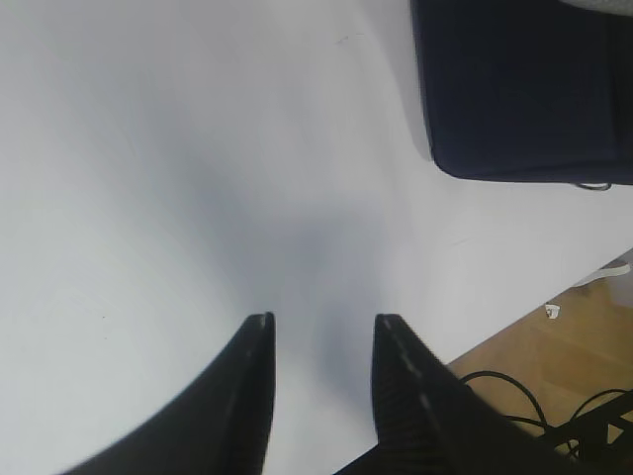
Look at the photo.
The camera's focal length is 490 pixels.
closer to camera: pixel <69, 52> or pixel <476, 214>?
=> Pixel <69, 52>.
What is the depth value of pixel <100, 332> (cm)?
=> Approximately 25.1 cm.
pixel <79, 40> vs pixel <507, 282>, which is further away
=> Pixel <507, 282>.
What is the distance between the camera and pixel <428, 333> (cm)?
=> Approximately 34.6 cm.
